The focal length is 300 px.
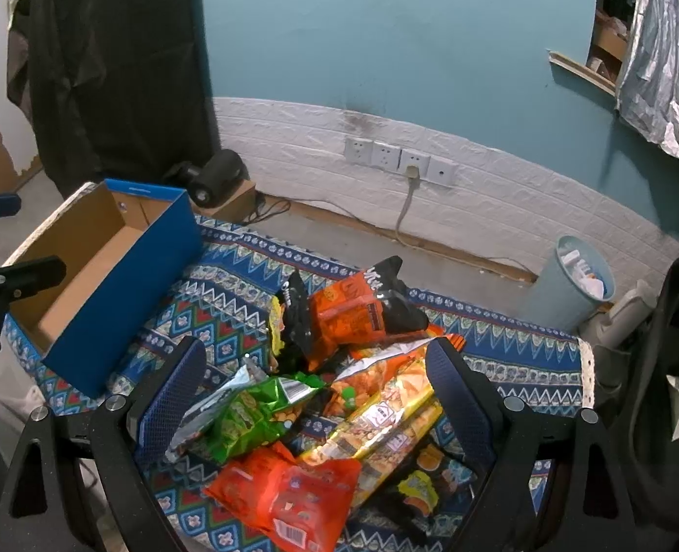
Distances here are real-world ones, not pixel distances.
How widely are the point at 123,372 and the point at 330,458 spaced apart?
0.265 m

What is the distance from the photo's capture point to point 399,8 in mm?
484

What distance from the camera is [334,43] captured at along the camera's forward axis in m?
0.606

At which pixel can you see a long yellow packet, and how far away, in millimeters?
(378, 424), 245 millimeters

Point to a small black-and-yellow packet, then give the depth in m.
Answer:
[420, 487], 0.227 m

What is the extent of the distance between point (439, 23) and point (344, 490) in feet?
2.716

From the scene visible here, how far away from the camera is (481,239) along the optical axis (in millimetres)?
886

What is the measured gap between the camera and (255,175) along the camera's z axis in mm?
1030

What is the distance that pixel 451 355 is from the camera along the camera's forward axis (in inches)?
3.77

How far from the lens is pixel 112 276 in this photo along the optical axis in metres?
0.268

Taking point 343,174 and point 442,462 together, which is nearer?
point 442,462

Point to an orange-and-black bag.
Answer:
(354,316)

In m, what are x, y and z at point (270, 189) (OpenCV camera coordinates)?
(-0.249, -0.316, 1.055)

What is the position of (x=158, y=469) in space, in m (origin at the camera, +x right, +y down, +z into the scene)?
(-0.182, 0.207, 0.225)

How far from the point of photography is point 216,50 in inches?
27.28

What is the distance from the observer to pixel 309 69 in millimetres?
682

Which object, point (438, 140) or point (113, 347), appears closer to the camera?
point (113, 347)

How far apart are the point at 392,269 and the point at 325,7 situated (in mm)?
691

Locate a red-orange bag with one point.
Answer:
(290, 497)

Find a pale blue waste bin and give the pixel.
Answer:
[582, 281]

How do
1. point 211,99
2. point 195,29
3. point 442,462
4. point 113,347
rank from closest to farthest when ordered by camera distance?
1. point 442,462
2. point 113,347
3. point 195,29
4. point 211,99

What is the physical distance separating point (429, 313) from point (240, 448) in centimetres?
27.7

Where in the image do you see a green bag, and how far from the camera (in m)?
[251,414], 0.250 m
